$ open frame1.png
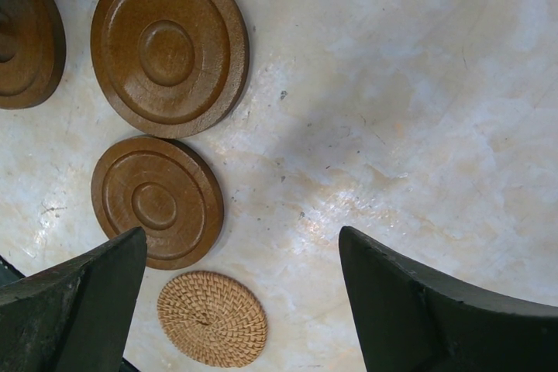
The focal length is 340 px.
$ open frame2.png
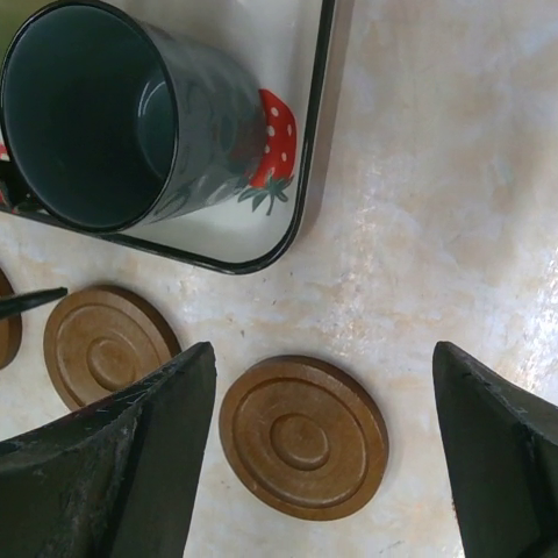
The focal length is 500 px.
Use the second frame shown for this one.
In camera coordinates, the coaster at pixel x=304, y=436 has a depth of 31.1cm.
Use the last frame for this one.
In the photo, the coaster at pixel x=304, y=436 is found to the left of the gripper.
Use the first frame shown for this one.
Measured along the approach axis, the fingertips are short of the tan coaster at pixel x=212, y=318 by 1.9cm.
